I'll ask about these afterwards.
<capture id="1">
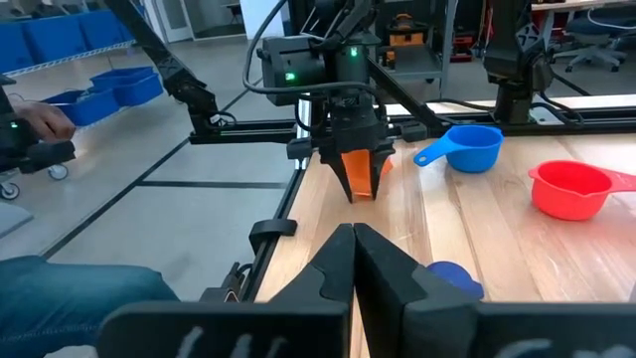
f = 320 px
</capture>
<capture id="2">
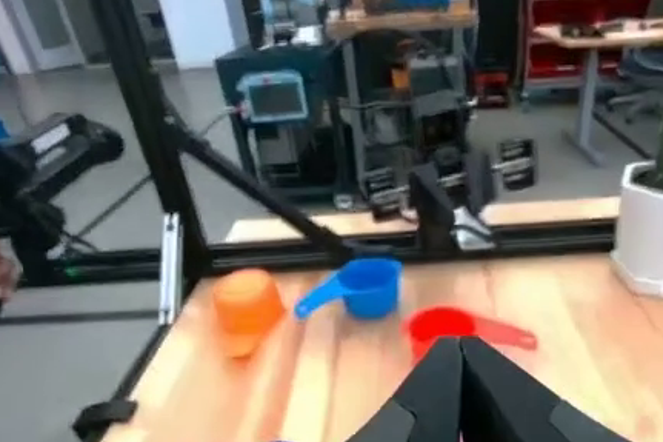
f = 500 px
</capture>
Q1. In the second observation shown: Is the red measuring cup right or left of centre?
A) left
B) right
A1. B

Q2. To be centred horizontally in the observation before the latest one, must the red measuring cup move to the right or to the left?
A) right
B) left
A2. B

